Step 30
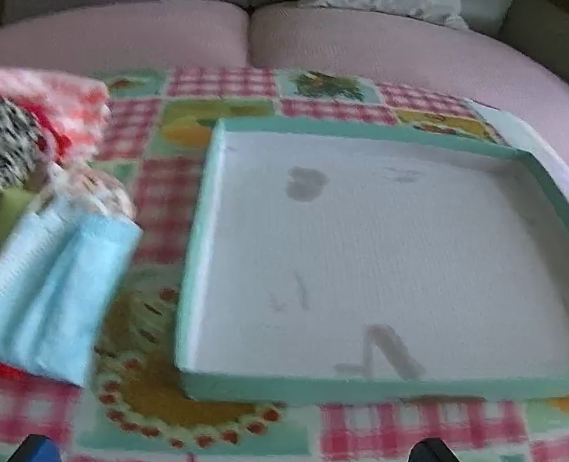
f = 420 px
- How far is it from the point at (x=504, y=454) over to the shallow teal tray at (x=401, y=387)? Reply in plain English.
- The point at (x=504, y=454) and the shallow teal tray at (x=401, y=387) sit about 7.9 centimeters from each other.
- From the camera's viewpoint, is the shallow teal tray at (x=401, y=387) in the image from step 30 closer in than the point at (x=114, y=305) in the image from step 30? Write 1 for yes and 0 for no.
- 1
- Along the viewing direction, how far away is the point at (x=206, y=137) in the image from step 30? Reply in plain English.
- Along the camera's viewing axis, the point at (x=206, y=137) in the image from step 30 is 36.9 centimeters out.
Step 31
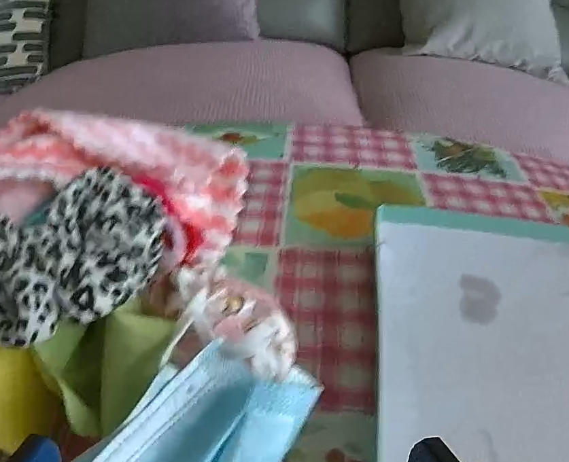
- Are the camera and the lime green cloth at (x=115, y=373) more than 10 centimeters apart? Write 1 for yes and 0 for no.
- 1
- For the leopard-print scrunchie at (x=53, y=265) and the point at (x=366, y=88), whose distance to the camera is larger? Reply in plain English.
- Comparing how far the leopard-print scrunchie at (x=53, y=265) and the point at (x=366, y=88) are from the camera, the farther is the point at (x=366, y=88).
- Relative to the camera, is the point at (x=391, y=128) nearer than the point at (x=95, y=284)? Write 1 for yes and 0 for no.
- 0
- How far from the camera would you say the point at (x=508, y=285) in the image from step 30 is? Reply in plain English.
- The point at (x=508, y=285) in the image from step 30 appears at a camera distance of 25.9 centimeters.
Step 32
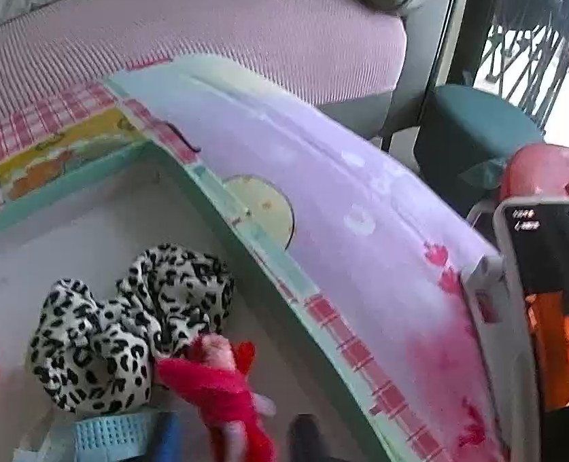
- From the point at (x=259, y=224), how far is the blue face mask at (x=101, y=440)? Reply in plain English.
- As the crow flies, the point at (x=259, y=224) to the blue face mask at (x=101, y=440) is 14.1 centimeters.
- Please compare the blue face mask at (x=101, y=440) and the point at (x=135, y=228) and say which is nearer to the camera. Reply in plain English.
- The nearer to the camera, of the blue face mask at (x=101, y=440) and the point at (x=135, y=228), is the blue face mask at (x=101, y=440).
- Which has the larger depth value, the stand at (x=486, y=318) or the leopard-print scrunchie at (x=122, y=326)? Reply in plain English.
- Of the stand at (x=486, y=318) and the leopard-print scrunchie at (x=122, y=326), the one with the larger depth is the stand.
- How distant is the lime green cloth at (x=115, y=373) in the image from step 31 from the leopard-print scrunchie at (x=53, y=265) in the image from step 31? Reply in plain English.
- A string stretched from the leopard-print scrunchie at (x=53, y=265) in the image from step 31 to the lime green cloth at (x=115, y=373) in the image from step 31 would measure 4.8 centimeters.
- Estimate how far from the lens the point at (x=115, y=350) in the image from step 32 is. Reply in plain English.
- The range from the camera to the point at (x=115, y=350) in the image from step 32 is 13.3 centimeters.
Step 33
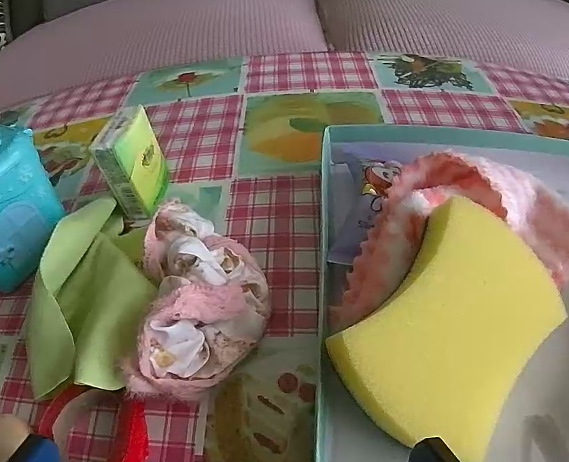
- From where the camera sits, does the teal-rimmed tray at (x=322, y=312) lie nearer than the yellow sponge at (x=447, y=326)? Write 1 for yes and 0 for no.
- 0
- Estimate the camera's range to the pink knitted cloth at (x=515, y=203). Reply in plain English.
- The pink knitted cloth at (x=515, y=203) has a depth from the camera of 20.3 centimeters.
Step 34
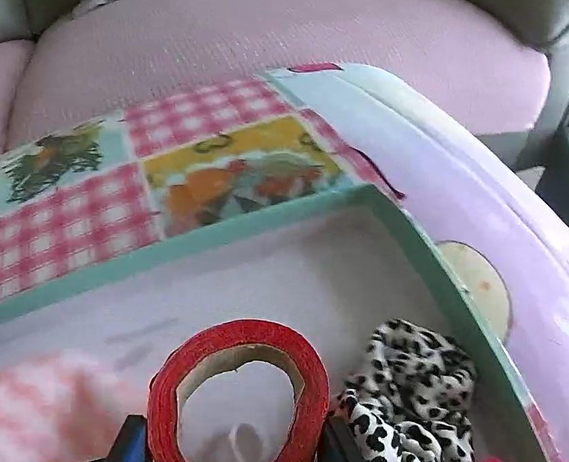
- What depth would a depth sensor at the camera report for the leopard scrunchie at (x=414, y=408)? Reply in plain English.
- The estimated depth of the leopard scrunchie at (x=414, y=408) from the camera is 13.2 centimeters.
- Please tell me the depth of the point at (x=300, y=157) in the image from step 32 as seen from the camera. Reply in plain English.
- The camera is separated from the point at (x=300, y=157) in the image from step 32 by 27.7 centimeters.
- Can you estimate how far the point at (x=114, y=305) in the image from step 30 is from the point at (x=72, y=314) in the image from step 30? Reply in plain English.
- Measured in 3D, the distance from the point at (x=72, y=314) in the image from step 30 to the point at (x=114, y=305) in the image from step 30 is 4.6 centimeters.
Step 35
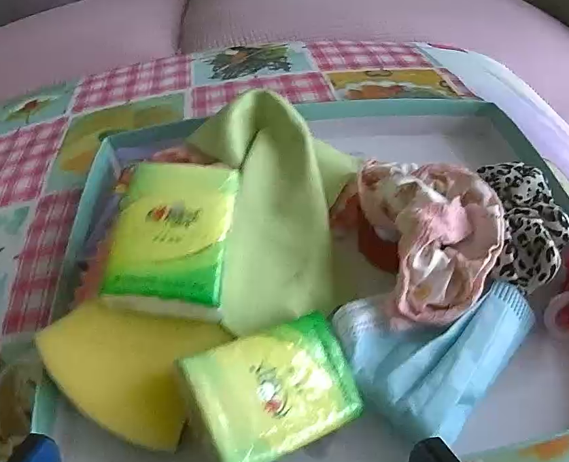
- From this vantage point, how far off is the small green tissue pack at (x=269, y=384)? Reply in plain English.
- As far as I can tell, the small green tissue pack at (x=269, y=384) is 13.9 centimeters from the camera.
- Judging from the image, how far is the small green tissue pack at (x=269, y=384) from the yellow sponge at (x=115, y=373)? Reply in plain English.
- Going straight from the small green tissue pack at (x=269, y=384) to the yellow sponge at (x=115, y=373) covers 6.1 centimeters.
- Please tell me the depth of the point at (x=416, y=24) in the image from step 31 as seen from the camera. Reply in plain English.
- In camera coordinates, the point at (x=416, y=24) in the image from step 31 has a depth of 78.5 centimeters.
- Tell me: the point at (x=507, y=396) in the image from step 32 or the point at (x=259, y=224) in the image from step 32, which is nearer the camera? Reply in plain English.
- Looking at the point at (x=507, y=396) in the image from step 32 and the point at (x=259, y=224) in the image from step 32, the camera sits closer to the point at (x=507, y=396) in the image from step 32.
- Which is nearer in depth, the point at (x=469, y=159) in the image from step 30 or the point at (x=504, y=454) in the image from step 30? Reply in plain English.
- Of the point at (x=469, y=159) in the image from step 30 and the point at (x=504, y=454) in the image from step 30, the lower depth value goes to the point at (x=504, y=454) in the image from step 30.
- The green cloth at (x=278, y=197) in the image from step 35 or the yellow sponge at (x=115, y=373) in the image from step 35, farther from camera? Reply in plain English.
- In terms of distance to the camera, between the green cloth at (x=278, y=197) in the image from step 35 and the yellow sponge at (x=115, y=373) in the image from step 35 the larger belongs to the green cloth.
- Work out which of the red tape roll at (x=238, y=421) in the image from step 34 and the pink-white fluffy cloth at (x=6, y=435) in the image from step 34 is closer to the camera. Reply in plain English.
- Depth-wise, of the red tape roll at (x=238, y=421) in the image from step 34 and the pink-white fluffy cloth at (x=6, y=435) in the image from step 34, the nearer is the pink-white fluffy cloth.
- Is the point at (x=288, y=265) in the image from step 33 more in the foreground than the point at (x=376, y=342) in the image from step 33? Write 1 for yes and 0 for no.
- 0
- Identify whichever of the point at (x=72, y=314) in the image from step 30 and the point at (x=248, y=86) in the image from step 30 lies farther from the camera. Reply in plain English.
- Between the point at (x=72, y=314) in the image from step 30 and the point at (x=248, y=86) in the image from step 30, the one lying at greater depth is the point at (x=248, y=86) in the image from step 30.
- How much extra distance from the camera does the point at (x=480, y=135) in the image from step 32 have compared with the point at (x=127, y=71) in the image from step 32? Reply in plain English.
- The point at (x=480, y=135) in the image from step 32 is more remote from the camera than the point at (x=127, y=71) in the image from step 32 by 33.3 centimeters.
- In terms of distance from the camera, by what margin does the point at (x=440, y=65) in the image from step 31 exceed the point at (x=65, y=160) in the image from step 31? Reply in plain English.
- The distance from the camera to the point at (x=440, y=65) in the image from step 31 exceeds that to the point at (x=65, y=160) in the image from step 31 by 54.4 centimeters.
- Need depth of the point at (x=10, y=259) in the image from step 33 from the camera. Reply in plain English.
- The range from the camera to the point at (x=10, y=259) in the image from step 33 is 22.0 centimeters.
